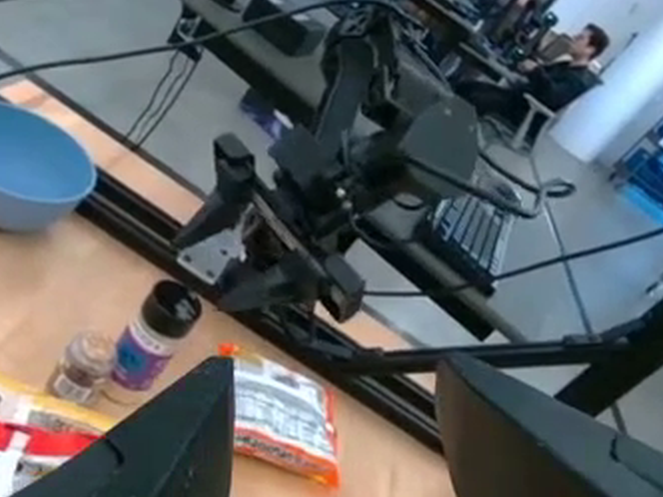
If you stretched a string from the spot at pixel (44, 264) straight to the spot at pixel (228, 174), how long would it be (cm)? I get 22.5 cm.
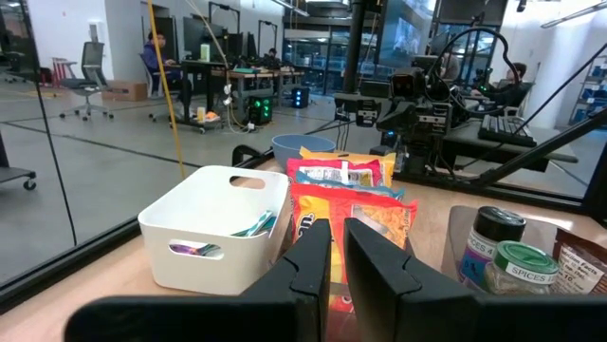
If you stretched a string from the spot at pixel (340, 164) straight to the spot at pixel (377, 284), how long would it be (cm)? I get 32.2 cm.
